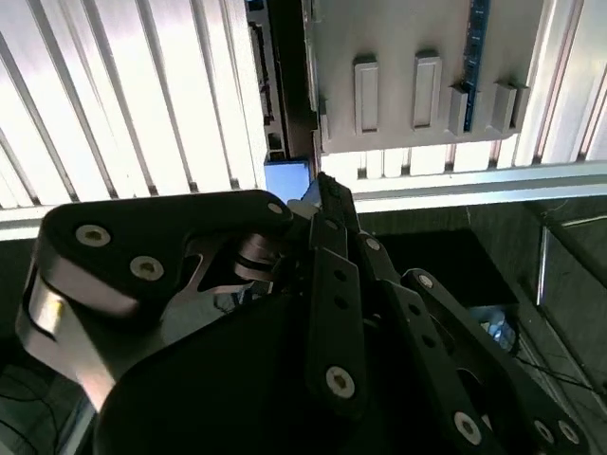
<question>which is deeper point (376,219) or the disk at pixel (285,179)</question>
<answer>point (376,219)</answer>
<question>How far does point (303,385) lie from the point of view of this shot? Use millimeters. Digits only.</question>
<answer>62</answer>
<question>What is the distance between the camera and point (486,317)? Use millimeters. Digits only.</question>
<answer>1028</answer>
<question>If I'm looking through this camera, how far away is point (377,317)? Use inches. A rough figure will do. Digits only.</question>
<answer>4</answer>
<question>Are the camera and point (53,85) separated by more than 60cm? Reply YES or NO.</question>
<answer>NO</answer>
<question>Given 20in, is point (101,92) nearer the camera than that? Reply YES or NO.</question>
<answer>YES</answer>
